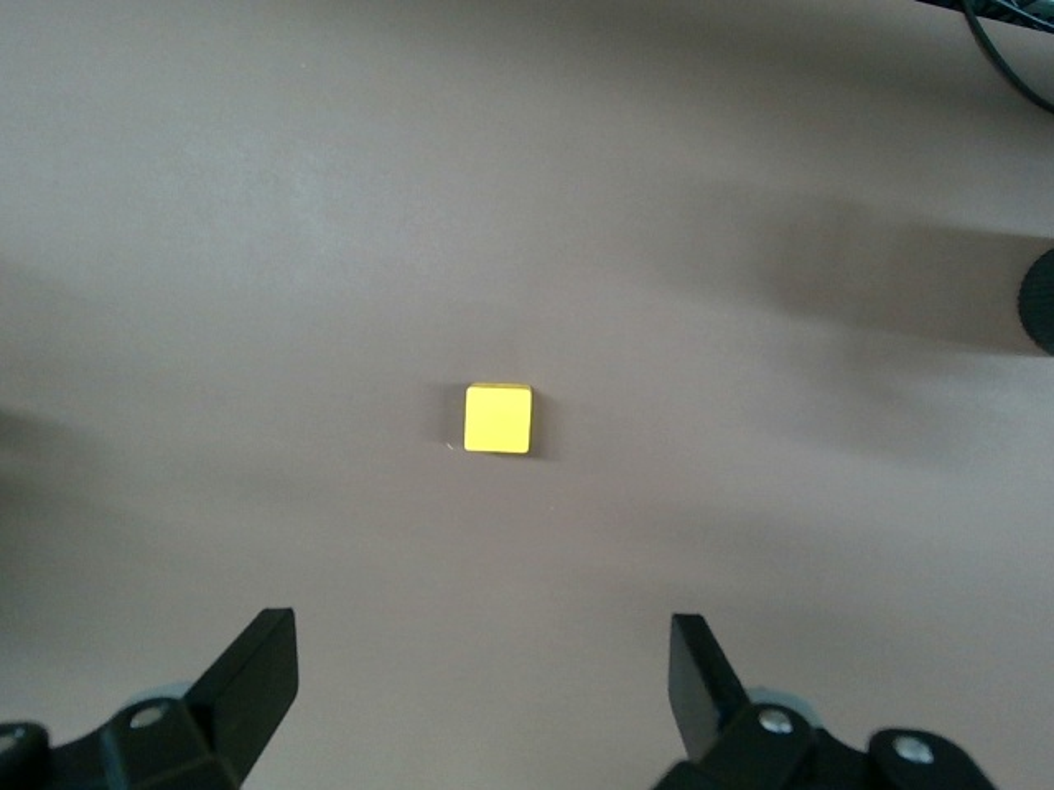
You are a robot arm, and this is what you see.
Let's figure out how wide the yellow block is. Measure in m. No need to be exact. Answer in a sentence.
The estimated width of the yellow block is 0.05 meters.
